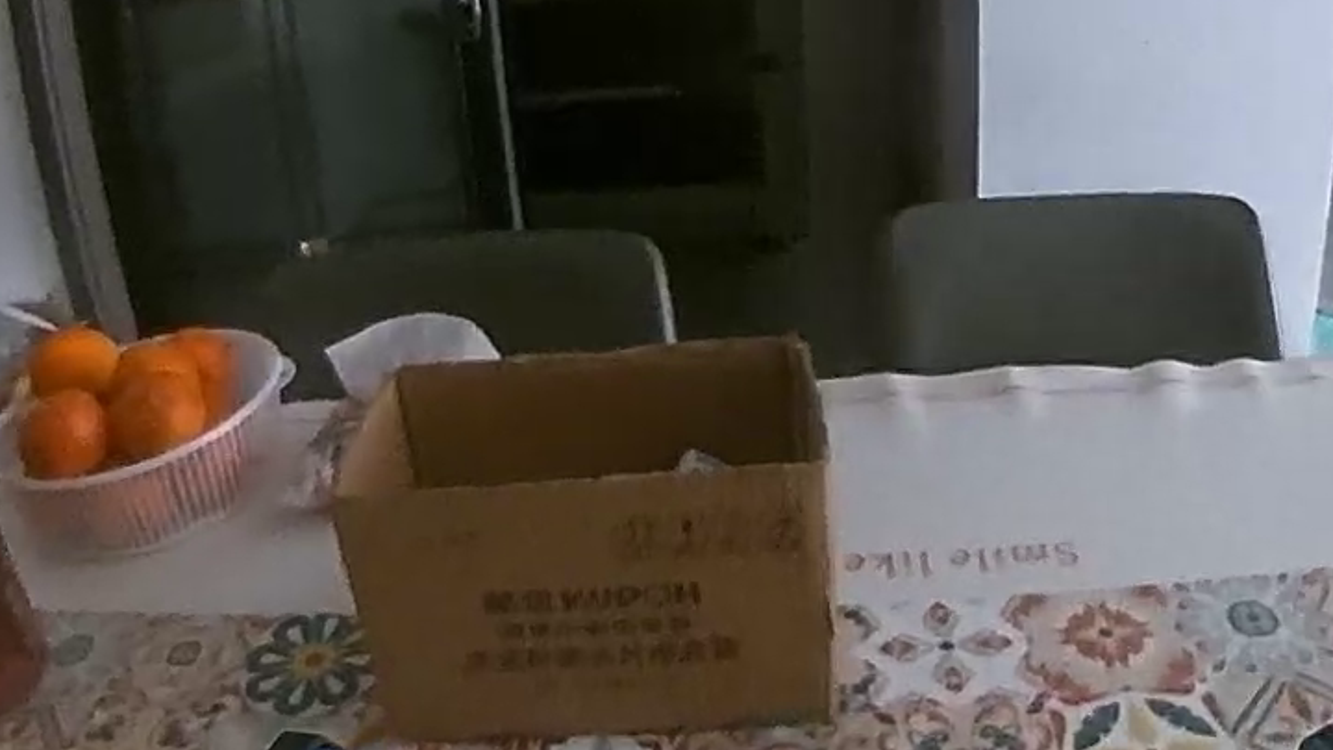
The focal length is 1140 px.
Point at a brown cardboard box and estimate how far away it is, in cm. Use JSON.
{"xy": [539, 569], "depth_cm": 51.4}
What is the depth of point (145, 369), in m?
0.74
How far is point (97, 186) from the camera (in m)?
1.71
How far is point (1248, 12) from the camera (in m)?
1.60
